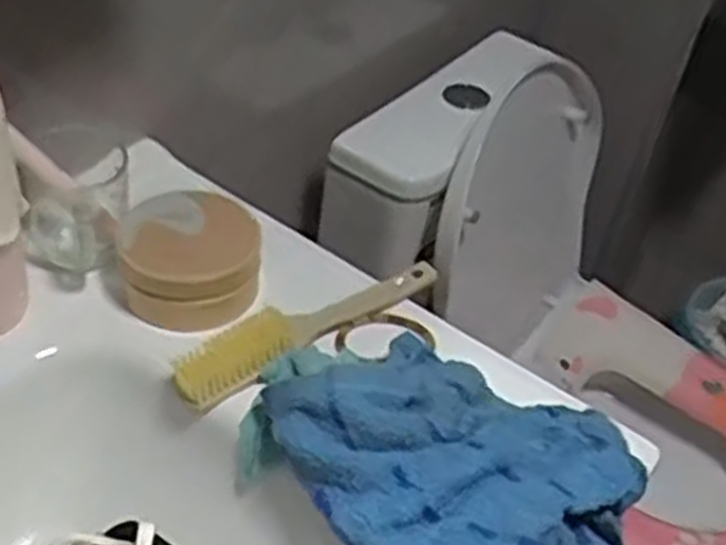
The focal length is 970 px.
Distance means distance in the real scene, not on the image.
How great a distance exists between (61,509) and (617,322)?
896 mm

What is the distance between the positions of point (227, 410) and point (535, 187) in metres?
0.816

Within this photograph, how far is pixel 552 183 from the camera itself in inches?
53.44

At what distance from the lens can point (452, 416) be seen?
61.8 cm

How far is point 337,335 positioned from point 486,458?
0.169m

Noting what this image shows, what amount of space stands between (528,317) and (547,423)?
1018 millimetres

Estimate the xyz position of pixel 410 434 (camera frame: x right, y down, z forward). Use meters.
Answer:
(0.029, 0.100, 0.592)

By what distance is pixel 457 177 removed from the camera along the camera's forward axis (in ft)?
3.406

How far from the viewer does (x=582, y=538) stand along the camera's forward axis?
1.920 ft

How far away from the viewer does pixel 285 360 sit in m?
0.677

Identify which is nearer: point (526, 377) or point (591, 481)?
point (591, 481)

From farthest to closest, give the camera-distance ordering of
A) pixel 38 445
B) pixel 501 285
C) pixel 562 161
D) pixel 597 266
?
pixel 597 266 > pixel 501 285 > pixel 562 161 > pixel 38 445

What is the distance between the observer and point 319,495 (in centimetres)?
59.0

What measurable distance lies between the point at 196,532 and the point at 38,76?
415mm

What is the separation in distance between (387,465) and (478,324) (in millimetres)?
1076

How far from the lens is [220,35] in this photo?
1.103m

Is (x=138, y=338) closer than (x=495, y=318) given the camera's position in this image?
Yes

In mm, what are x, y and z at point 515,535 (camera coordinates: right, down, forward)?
(85, 148, 543)

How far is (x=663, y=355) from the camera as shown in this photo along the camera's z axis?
134.3 cm

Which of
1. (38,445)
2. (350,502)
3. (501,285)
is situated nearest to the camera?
(350,502)

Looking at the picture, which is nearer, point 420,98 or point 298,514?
point 298,514

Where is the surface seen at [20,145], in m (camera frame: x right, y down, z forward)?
(-0.237, -0.088, 0.663)

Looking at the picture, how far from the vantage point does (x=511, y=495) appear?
1.890 ft
